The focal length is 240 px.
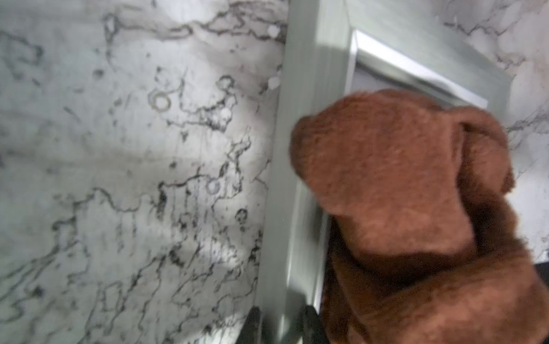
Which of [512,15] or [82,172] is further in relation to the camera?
[512,15]

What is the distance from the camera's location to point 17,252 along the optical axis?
0.209 feet

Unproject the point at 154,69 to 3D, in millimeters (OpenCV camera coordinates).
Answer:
(-35, -28, 72)

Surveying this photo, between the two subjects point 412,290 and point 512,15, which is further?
point 512,15

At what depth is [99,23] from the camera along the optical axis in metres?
0.065

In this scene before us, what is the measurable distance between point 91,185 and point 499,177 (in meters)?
0.125

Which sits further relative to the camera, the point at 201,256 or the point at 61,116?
the point at 201,256

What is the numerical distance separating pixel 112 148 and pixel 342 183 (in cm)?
6.7

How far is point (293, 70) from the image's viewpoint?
3.44 inches

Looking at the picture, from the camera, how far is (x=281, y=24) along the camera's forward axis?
0.293 ft

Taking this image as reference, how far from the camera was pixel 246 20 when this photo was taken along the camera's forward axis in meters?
0.083

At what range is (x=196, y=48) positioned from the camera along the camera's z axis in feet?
0.251

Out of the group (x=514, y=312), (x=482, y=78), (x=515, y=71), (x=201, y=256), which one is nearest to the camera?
(x=514, y=312)

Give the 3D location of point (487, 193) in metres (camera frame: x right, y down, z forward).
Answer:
(0.067, 0.006, 0.076)

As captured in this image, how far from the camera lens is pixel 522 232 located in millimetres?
233

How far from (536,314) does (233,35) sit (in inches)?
4.44

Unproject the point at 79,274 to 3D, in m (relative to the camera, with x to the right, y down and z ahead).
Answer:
(-0.057, 0.028, 0.071)

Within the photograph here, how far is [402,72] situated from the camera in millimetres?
109

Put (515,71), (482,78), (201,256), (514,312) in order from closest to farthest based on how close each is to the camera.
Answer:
(514,312) → (201,256) → (482,78) → (515,71)

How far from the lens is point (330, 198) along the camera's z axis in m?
0.071

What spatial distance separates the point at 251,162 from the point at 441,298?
68 millimetres

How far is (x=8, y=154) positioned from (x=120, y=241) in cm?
3.3

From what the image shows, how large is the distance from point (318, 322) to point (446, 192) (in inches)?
2.13
